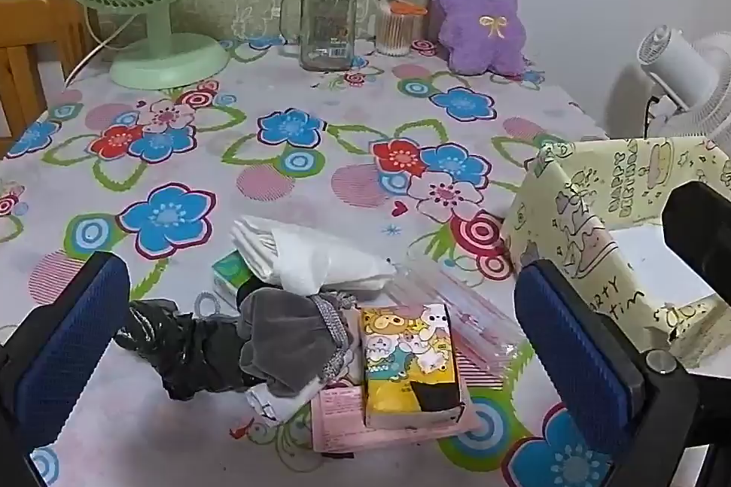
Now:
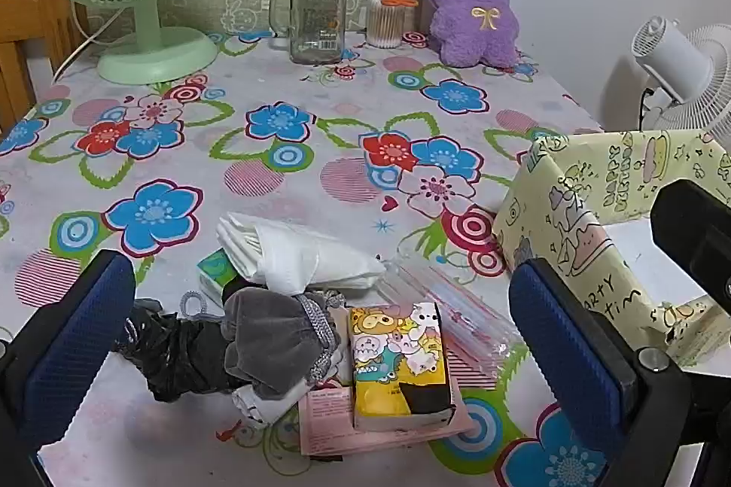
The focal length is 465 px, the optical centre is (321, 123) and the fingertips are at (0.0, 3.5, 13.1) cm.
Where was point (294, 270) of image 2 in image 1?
[308, 271]
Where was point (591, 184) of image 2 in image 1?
[596, 189]
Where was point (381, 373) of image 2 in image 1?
[392, 372]
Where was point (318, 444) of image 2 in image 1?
[330, 441]
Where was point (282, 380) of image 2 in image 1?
[297, 377]
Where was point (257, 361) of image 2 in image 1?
[273, 359]
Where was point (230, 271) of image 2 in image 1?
[245, 272]
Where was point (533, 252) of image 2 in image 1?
[539, 255]
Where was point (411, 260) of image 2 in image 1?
[420, 263]
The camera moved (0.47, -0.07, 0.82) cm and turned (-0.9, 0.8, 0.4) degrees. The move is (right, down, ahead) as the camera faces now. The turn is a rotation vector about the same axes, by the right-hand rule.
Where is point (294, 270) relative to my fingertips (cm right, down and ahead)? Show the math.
Same point in image 1: (308, 271)
Lens distortion: small
Corrected for the turn = (308, 271) rotated by (0.9, -0.8, -0.4) degrees = (303, 263)
Disparity in x = 303 - 294 = 9 px, too small to triangulate
Depth by eye ≈ 23.0 cm
Right of the camera ≈ -1.4 cm
Down from the camera ≈ 7.6 cm
From the fingertips = (right, down, depth) - fingertips = (-1.4, 7.6, 23.0) - (0.0, 3.5, 13.1) = (-1.4, 4.1, 9.9) cm
Between the fingers? no
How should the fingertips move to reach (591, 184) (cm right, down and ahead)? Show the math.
Same point in image 1: (596, 189)
Lens distortion: too large to triangulate
Depth by eye ≈ 29.7 cm
Right of the camera ≈ 19.8 cm
Down from the camera ≈ 4.4 cm
From the fingertips = (right, down, depth) - fingertips = (19.8, 4.4, 29.7) - (0.0, 3.5, 13.1) = (19.8, 0.9, 16.6) cm
Between the fingers? no
